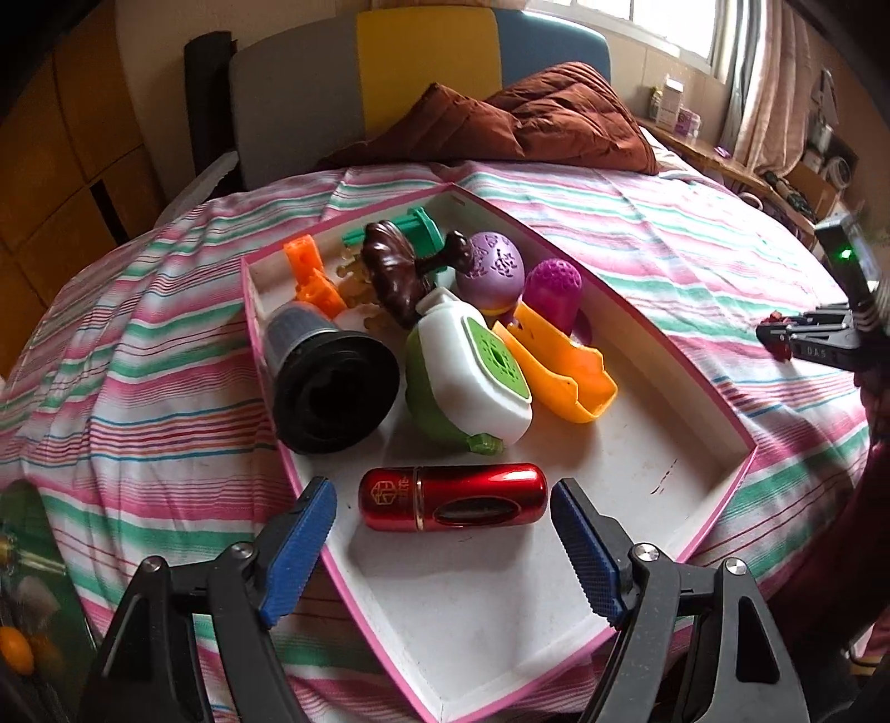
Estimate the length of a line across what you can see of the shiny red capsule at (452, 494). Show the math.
Physical span ≈ 2.4 cm
Opposite edges: (452, 465), (454, 529)
Apparent span = sqrt((454 - 452)^2 + (529 - 465)^2) = 64 px
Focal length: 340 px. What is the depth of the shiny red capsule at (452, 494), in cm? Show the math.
Distance = focal length * physical span / apparent span = 340 * 2.4 / 64 = 12.8 cm
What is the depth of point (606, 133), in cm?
38.9
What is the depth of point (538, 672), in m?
0.09
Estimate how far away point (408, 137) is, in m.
0.33
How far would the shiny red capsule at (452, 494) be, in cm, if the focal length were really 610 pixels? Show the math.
Distance = focal length * physical span / apparent span = 610 * 2.4 / 64 = 22.9 cm
